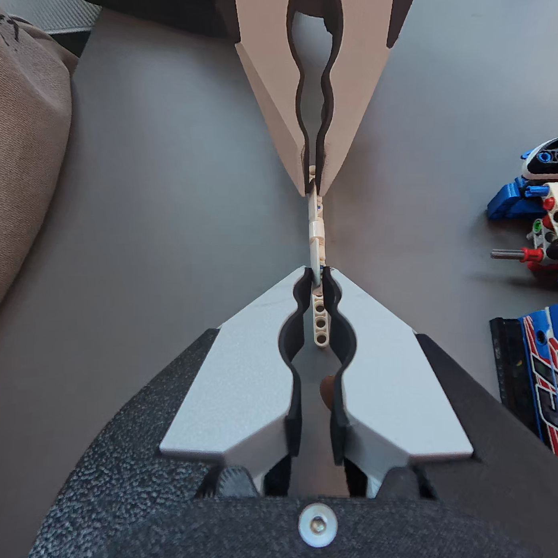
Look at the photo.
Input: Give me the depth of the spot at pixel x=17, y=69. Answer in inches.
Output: About 7.9 inches
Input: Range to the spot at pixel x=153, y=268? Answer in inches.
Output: About 7.6 inches
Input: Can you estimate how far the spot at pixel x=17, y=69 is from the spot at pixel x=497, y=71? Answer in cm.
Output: About 27.9 centimetres
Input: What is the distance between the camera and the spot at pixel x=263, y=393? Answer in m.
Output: About 0.075 metres
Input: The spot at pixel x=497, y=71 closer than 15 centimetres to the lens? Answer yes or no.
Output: No
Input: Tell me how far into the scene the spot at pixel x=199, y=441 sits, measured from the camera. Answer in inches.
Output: About 2.6 inches
